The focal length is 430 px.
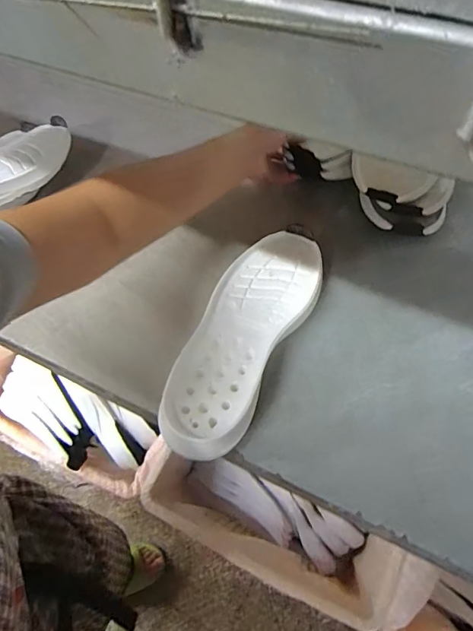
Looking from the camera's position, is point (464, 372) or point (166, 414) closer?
point (166, 414)

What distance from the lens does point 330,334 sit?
1.551ft

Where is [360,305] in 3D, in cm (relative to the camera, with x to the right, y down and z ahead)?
(14.3, -1.2, 49.5)

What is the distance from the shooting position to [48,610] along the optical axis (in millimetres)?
449

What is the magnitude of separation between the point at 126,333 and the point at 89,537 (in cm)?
33.7

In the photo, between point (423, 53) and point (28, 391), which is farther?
point (28, 391)

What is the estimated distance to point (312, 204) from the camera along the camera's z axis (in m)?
0.57

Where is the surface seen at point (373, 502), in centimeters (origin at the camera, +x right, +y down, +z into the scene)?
(12.3, 16.8, 38.2)

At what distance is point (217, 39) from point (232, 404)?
347 millimetres

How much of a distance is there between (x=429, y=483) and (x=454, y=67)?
398 mm

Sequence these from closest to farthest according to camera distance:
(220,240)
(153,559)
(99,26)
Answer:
1. (99,26)
2. (220,240)
3. (153,559)

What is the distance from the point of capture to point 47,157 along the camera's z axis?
615 millimetres

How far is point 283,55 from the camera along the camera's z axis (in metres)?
0.09

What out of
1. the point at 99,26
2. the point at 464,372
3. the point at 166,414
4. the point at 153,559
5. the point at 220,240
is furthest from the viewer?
the point at 153,559

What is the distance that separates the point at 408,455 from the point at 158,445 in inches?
21.71

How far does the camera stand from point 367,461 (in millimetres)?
403

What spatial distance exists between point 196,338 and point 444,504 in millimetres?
279

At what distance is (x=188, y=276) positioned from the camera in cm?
52.9

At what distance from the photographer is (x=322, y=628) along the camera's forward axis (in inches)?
43.50

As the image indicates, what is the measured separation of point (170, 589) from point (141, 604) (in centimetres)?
8.3

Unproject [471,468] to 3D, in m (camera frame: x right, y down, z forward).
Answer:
(0.218, 0.142, 0.397)

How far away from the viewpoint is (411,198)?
505mm
